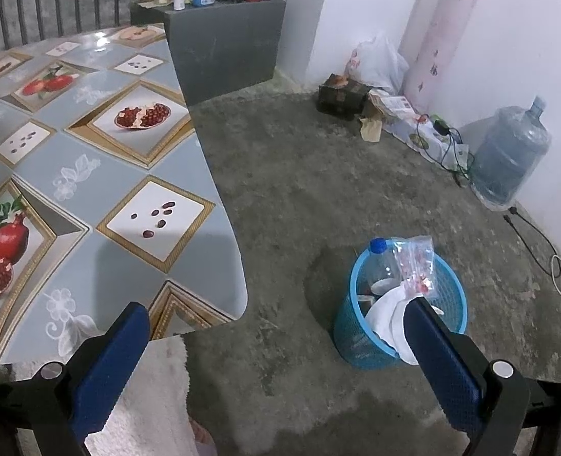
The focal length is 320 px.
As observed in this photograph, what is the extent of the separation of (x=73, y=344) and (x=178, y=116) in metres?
0.25

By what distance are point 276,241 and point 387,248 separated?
31.3 centimetres

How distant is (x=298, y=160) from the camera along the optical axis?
1043 millimetres

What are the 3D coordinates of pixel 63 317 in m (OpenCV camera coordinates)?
(-0.139, 0.059, 0.163)

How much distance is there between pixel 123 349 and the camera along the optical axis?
0.279 ft

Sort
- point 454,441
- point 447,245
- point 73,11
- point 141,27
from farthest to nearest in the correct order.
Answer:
1. point 73,11
2. point 447,245
3. point 454,441
4. point 141,27

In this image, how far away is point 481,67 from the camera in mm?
1050

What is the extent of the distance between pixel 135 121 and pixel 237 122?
2.880ft

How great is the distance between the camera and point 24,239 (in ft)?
0.61

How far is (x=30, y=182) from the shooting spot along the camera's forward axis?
221 mm

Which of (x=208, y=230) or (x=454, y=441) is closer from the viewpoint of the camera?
(x=208, y=230)

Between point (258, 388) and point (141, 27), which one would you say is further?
point (258, 388)

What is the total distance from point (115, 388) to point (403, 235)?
94.1 centimetres

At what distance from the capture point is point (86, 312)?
0.17m

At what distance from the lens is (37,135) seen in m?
0.26

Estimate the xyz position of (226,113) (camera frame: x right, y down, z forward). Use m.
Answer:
(-0.210, -0.440, 1.153)

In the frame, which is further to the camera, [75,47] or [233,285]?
[75,47]

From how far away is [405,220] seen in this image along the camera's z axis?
0.96m

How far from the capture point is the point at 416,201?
40.24 inches

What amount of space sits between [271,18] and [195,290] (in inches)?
50.35

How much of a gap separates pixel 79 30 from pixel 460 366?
8.685 feet

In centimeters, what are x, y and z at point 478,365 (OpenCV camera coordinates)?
(5.5, 3.9, 6.9)

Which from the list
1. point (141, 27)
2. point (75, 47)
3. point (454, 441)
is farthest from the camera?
point (454, 441)
